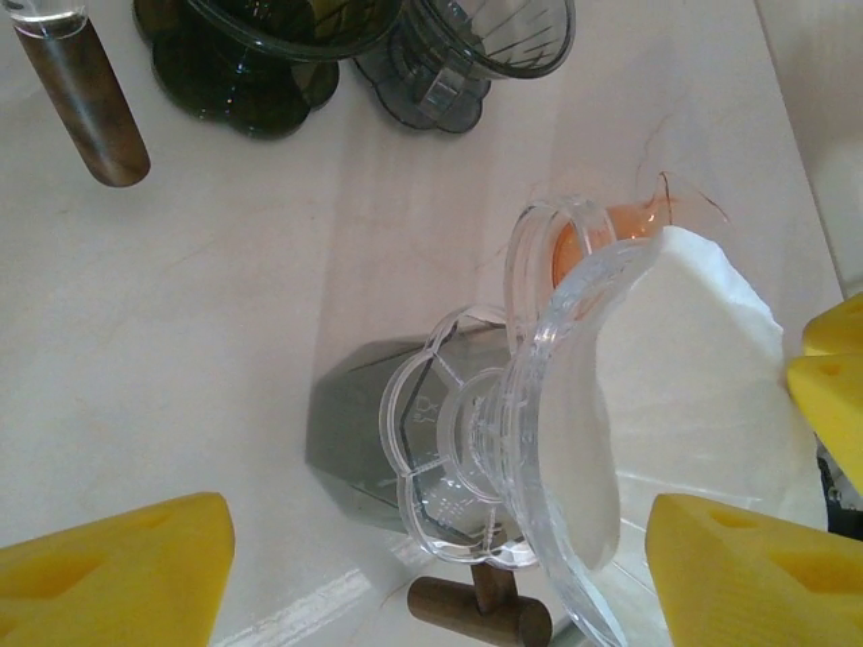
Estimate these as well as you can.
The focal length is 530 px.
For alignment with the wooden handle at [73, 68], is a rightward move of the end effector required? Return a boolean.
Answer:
False
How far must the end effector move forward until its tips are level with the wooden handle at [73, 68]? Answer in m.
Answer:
0.109
